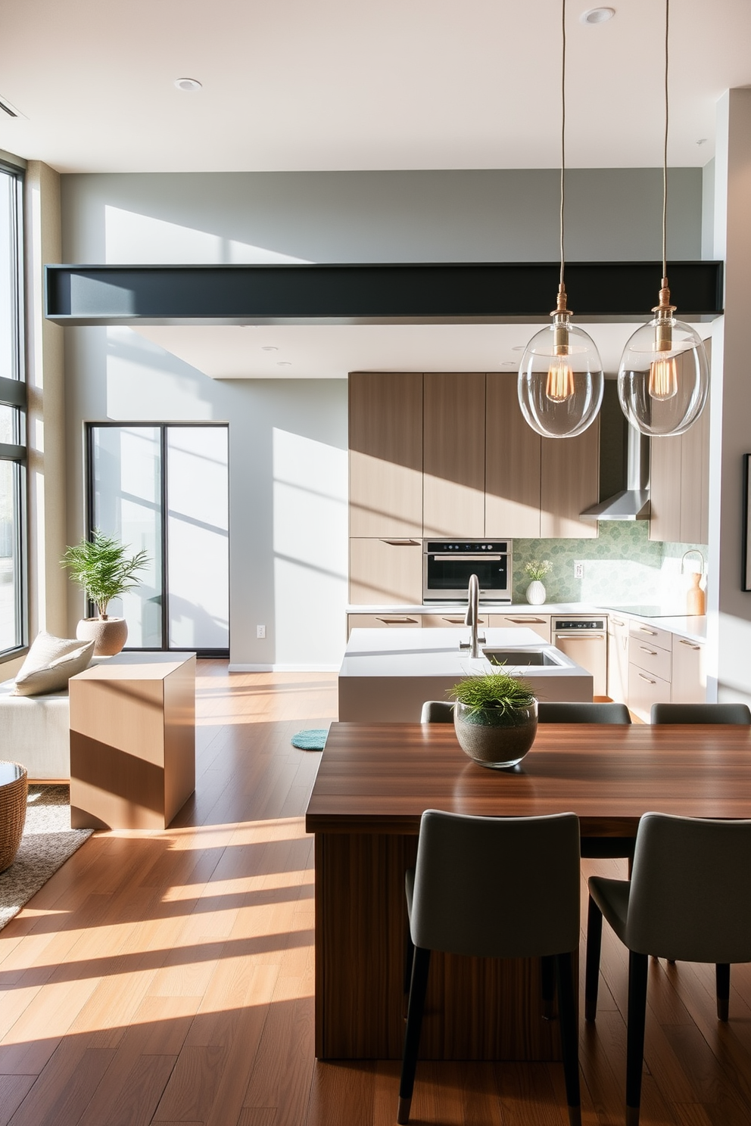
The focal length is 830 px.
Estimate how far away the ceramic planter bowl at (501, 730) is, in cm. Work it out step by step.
Edges: (454, 728), (537, 728)
Real span ≈ 23.2 cm
Span in the image = 537 − 454 = 83 px
Depth = focal length × real span / span in the image = 830 × 23.2 / 83 = 232.0 cm
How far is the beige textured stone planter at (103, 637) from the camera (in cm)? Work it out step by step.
Edges: (76, 635), (127, 635)
Real span ≈ 32.3 cm
Span in the image = 127 − 76 = 51 px
Depth = focal length × real span / span in the image = 830 × 32.3 / 51 = 525.7 cm
